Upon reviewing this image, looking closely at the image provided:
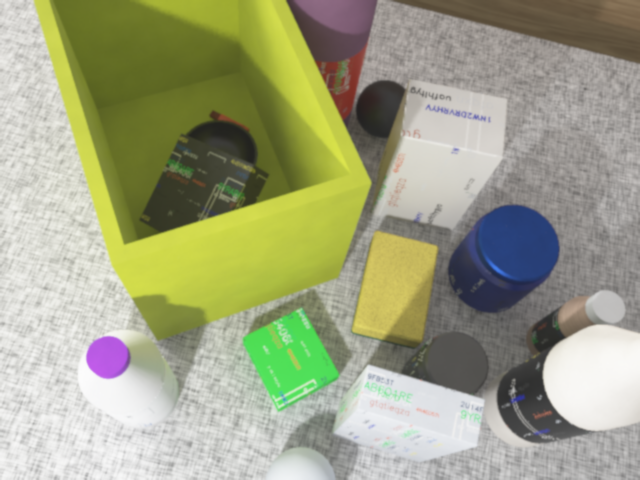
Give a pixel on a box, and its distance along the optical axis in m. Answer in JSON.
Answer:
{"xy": [201, 186], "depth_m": 0.637}

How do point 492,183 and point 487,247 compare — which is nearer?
point 487,247

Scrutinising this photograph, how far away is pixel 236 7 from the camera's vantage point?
678 mm

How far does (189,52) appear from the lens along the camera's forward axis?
2.339ft

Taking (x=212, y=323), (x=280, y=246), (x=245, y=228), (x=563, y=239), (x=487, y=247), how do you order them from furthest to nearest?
(x=563, y=239) > (x=212, y=323) > (x=487, y=247) > (x=280, y=246) > (x=245, y=228)

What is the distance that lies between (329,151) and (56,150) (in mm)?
363

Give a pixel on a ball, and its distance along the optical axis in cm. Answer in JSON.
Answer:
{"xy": [379, 107], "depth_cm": 70.8}

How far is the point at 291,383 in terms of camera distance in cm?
61.3

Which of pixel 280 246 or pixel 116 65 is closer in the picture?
pixel 280 246

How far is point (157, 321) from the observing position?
1.934 ft

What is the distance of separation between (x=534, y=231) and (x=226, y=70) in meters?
0.405

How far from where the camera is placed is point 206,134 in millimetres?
727

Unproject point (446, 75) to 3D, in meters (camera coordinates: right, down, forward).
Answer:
(0.161, -0.209, 0.808)

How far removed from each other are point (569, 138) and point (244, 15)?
0.422 meters

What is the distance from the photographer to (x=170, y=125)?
0.740 meters

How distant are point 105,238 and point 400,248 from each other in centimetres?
32.6

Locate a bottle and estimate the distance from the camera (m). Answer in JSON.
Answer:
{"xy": [129, 379], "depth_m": 0.487}

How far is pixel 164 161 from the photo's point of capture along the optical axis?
72.1cm

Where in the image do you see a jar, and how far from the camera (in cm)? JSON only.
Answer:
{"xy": [503, 258], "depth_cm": 60.2}

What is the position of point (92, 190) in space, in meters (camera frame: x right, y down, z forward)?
(-0.166, -0.036, 0.464)

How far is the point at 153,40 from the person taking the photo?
0.675 metres
